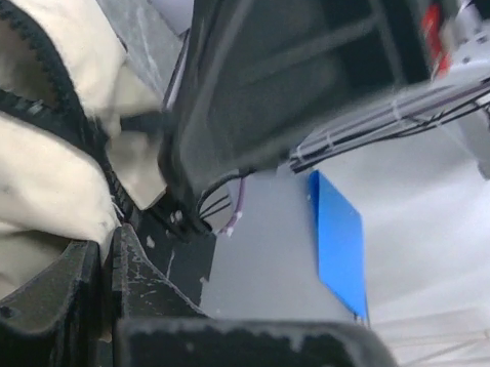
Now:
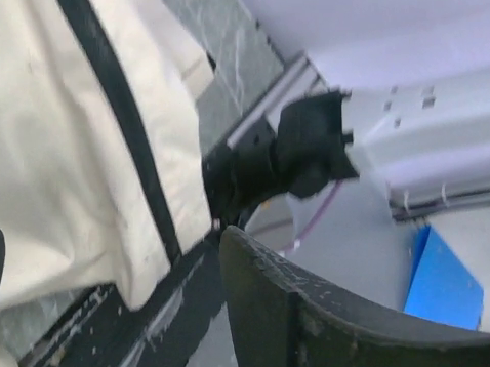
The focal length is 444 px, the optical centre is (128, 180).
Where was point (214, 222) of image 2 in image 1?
[176, 214]
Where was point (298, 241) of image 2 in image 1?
[239, 213]
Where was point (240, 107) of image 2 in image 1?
[160, 91]
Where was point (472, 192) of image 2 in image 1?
[351, 135]
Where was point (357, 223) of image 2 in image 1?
[271, 182]
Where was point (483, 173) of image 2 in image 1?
[358, 118]
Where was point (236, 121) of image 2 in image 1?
[160, 105]
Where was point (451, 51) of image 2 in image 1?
hidden
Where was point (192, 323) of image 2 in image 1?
hidden
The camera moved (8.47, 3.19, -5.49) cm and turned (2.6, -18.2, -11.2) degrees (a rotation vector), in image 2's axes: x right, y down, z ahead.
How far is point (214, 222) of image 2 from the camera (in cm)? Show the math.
Match in image 1: (176, 214)
Lens distortion: small
Corrected for the turn = (176, 214) rotated by (-2.6, 18.2, 11.2) degrees = (318, 263)
Shift in x = 318 - 214 = 104 px
Pixels from centre = 318 - 128 = 190 px
Depth = (focal length * move right - pixels from centre * move ahead) / shift = (444 * 8.47 - 190 * (-5.49)) / 104 = (3760.68 - (-1043.1)) / 104 = 4803.78 / 104 = 46.2 cm
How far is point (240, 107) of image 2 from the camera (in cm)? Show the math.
Match in image 1: (160, 91)
Lens distortion: small
Corrected for the turn = (160, 91) rotated by (-2.6, 18.2, 11.2) degrees = (325, 128)
Shift in x = 325 - 240 = 85 px
Pixels from centre = 325 - 128 = 197 px
Depth = (focal length * move right - pixels from centre * move ahead) / shift = (444 * 8.47 - 197 * (-5.49)) / 85 = (3760.68 - (-1081.53)) / 85 = 4842.21 / 85 = 57.0 cm
